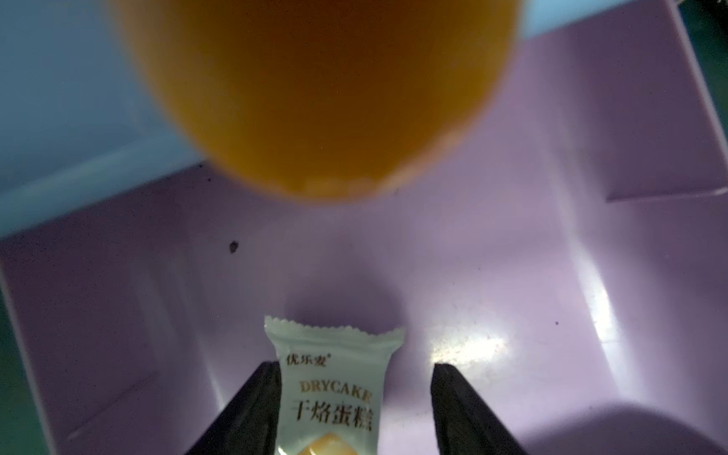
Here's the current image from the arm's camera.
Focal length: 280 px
(1) Say whether point (255, 381) sits closer to the lens than point (148, 404) does. Yes or no?
Solution: Yes
(2) distance camera the cookie at (329, 410)
I need it in m. No need to be exact.
Solution: 0.11 m
(3) distance camera the drawer at (568, 301)
I need it in m. No need to be exact.
Solution: 0.12 m
(4) Can you tell if point (399, 251) is more than 0.08 m away from the camera? Yes or no?
Solution: Yes
(5) How far off is the cookie at (329, 410) from point (530, 249)? I need it in m. No need to be exact.
Solution: 0.10 m
